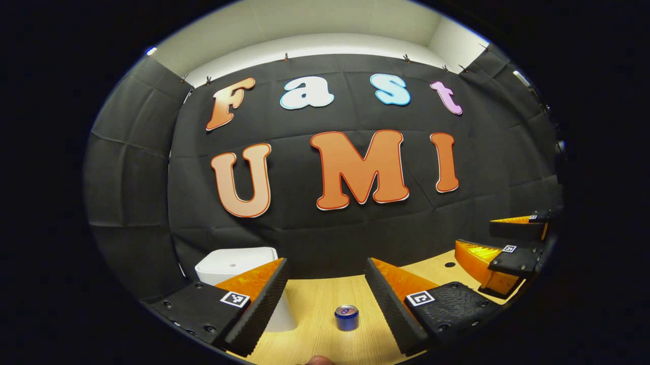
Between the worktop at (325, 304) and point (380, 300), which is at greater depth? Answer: the worktop at (325, 304)
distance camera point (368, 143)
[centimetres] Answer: 61.3 cm
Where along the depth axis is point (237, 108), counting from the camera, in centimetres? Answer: 65.6 cm
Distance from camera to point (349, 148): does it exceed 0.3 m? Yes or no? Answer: yes
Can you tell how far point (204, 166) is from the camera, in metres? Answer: 0.636 m
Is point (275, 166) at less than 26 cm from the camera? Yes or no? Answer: no
